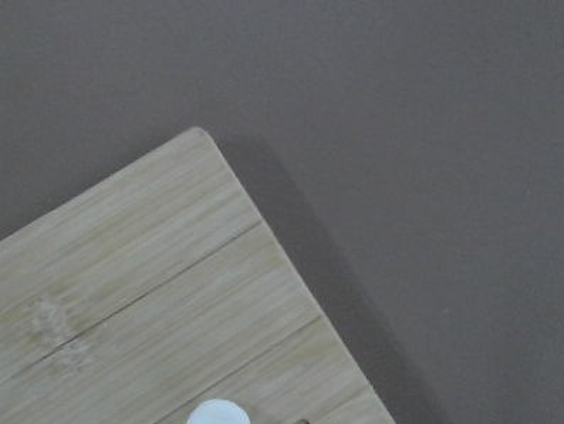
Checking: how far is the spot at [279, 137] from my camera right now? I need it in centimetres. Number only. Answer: 20.4
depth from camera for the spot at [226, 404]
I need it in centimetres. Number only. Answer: 17.1
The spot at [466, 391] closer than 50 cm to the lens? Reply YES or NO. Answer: YES
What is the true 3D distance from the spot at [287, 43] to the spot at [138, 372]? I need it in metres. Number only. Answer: 0.109
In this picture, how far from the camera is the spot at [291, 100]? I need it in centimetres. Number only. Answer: 20.7
